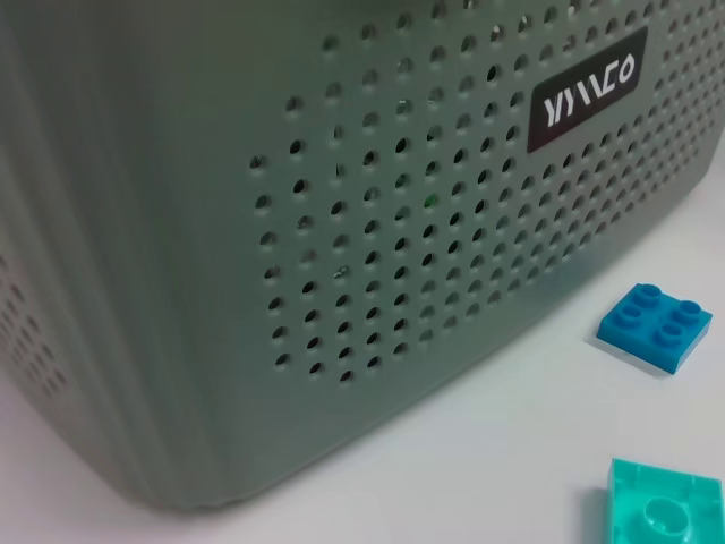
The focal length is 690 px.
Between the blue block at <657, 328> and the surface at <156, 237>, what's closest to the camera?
the surface at <156, 237>
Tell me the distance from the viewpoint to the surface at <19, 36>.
Maybe 113 mm.
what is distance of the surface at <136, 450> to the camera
That's 189 mm.
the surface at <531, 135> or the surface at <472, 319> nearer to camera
The closer one is the surface at <531, 135>.
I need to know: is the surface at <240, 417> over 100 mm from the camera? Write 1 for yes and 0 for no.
1
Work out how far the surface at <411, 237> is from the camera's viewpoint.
Close to 193 mm.
